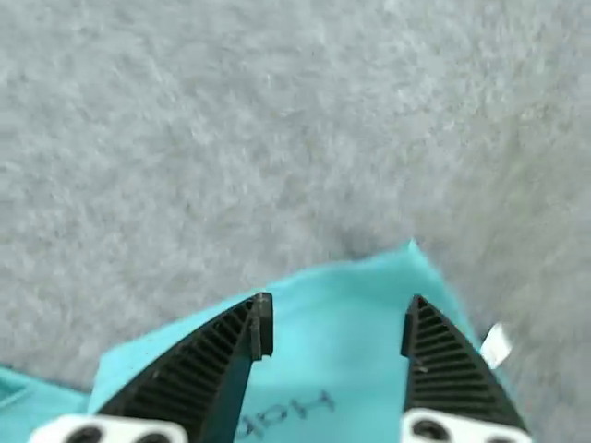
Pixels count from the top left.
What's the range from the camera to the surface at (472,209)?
178 mm.

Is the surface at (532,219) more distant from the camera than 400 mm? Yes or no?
No.

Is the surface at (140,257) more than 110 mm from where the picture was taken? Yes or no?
Yes.

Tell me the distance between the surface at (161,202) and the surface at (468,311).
141 mm.

